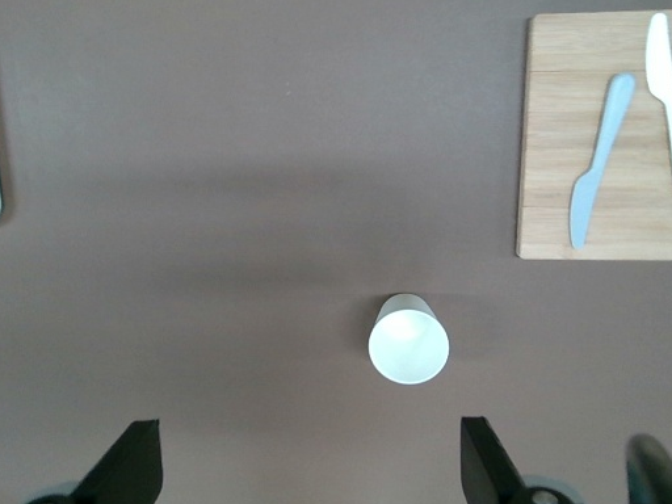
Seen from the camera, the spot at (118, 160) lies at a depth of 0.552 m.
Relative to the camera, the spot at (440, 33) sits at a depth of 0.493 m.
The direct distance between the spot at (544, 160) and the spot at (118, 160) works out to 0.447 m.
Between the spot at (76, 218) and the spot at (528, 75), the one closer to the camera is the spot at (528, 75).
